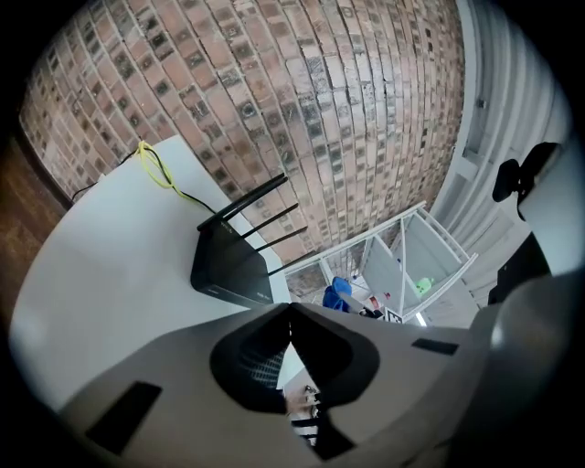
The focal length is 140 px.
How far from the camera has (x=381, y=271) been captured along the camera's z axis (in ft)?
3.440

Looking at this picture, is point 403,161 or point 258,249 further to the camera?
point 403,161

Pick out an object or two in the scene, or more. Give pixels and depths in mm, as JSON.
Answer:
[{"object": "cloth", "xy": [340, 295], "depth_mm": 311}, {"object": "router", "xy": [230, 266], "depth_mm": 270}]

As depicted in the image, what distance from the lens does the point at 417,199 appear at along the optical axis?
934mm

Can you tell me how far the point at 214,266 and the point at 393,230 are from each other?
4.886ft

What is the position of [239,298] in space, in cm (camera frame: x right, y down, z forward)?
(-11.1, 13.7, 26.1)

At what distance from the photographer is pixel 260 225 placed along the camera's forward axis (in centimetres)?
40.0

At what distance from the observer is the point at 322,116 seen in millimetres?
386

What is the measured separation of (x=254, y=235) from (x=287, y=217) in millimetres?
183

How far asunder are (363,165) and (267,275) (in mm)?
638

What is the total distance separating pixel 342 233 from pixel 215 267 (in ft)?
2.802

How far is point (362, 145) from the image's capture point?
0.499 metres

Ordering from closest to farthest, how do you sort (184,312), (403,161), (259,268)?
(184,312) → (259,268) → (403,161)

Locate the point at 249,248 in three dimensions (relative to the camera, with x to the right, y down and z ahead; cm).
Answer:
(-12.8, 4.7, 40.8)

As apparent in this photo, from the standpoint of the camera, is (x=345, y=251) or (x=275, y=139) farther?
(x=345, y=251)

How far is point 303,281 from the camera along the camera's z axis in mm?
1341

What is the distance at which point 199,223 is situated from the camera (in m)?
0.289

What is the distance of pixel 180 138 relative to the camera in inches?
11.82
